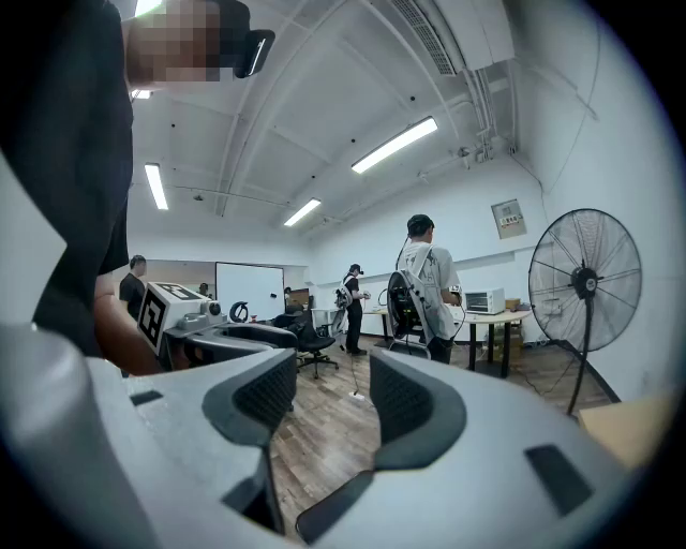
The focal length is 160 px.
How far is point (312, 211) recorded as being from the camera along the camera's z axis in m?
3.908

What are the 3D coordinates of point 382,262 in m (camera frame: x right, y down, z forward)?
(1.071, -0.274, 3.477)

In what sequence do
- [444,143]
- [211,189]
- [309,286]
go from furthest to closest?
[309,286] > [211,189] > [444,143]

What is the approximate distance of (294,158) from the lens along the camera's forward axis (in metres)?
2.408

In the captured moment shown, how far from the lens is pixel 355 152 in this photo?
2292mm

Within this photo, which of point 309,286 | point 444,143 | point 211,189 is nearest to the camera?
point 444,143

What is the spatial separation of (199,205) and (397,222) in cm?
470.7

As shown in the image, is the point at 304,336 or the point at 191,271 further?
the point at 191,271

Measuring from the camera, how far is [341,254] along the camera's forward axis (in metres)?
4.363

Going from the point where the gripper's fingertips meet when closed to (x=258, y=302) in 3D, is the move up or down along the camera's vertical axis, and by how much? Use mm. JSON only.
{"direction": "down", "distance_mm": 404}

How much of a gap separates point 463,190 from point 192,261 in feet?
19.256

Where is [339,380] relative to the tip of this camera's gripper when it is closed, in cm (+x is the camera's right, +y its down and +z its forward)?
(8.3, 138.2, 185.9)

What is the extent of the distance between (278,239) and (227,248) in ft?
4.755

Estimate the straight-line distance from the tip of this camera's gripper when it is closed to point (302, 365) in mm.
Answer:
2669

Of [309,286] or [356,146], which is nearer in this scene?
[356,146]

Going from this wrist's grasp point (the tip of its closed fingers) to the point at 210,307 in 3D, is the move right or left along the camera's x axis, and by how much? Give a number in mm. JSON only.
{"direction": "left", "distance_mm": 172}

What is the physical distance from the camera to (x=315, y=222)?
445.6 cm

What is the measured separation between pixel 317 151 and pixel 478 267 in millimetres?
3249

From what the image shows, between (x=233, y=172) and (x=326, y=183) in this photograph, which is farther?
(x=326, y=183)

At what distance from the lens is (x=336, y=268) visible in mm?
4530

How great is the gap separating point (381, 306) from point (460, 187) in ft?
9.333

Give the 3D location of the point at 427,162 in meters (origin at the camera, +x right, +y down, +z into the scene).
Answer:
(1.658, -1.991, 2.290)

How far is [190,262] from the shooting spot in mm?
3227

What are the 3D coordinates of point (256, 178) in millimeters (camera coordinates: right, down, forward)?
(-1527, -1911, 2759)

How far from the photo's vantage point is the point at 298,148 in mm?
2219

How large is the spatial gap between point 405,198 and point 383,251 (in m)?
1.214

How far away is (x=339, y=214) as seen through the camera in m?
3.999
